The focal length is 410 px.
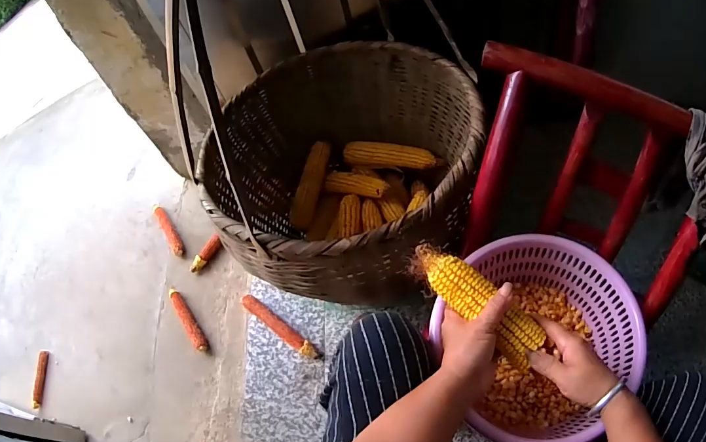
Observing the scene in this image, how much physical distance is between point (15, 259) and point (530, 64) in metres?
1.900

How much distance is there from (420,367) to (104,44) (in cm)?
95.0

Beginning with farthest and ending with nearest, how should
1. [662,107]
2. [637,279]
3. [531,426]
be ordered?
[637,279] > [531,426] > [662,107]

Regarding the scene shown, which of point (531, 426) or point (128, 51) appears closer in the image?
point (531, 426)

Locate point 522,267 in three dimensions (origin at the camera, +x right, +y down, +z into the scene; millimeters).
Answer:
(247, 66, 550)

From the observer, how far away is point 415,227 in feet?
1.699

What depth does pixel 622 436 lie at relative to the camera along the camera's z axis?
0.921ft

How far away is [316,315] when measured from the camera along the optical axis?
0.908m

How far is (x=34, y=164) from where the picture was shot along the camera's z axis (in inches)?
62.37

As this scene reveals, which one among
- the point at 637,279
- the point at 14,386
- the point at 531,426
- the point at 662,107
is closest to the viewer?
the point at 662,107

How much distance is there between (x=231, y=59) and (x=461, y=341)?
2.386 feet

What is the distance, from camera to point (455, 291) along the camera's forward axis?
0.421 meters

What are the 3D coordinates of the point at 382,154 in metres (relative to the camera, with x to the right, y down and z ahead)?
(0.066, -0.151, 0.915)

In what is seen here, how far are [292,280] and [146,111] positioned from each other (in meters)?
0.736

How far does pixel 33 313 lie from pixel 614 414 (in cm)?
166.0

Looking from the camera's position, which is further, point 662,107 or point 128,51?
point 128,51

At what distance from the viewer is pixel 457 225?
0.573m

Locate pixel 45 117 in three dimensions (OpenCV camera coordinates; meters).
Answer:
(-1.901, -0.677, 1.897)

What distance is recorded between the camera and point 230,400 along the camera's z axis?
841 millimetres

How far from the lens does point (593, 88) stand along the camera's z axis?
39.4 centimetres

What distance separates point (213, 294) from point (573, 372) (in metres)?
0.872

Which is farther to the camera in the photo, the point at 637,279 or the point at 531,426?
the point at 637,279

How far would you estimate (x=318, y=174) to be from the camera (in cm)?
93.1
